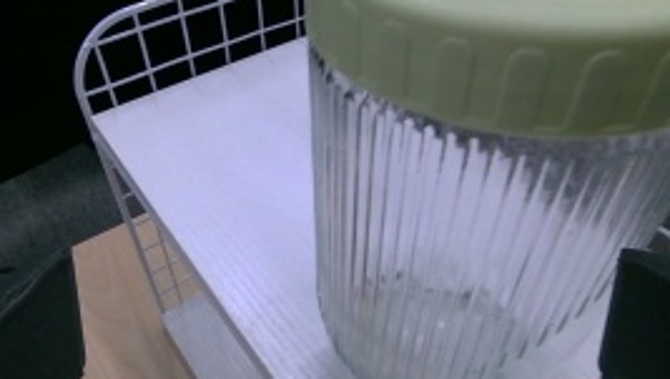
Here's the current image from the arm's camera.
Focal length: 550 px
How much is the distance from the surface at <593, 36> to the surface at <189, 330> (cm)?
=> 38.9 cm
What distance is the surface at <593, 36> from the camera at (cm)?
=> 8.1 cm
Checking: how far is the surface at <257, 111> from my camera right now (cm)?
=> 30.7 cm
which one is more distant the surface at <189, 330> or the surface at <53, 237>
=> the surface at <53, 237>
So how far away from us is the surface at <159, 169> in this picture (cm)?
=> 26.8 cm
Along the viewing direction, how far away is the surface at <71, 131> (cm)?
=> 131.8 cm
